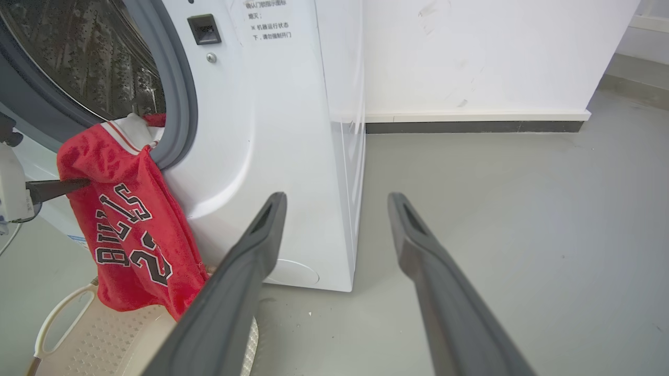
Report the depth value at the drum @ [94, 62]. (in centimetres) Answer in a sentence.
The z-distance from the camera to the drum @ [94, 62] is 52.7 centimeters.
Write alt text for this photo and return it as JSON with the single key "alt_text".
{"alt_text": "A gripper holds a red garment with dark lettering at the opening of a white front-loading machine, above a pale basket on a grey floor."}
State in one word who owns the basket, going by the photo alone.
Unknown
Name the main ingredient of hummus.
Chickpeas
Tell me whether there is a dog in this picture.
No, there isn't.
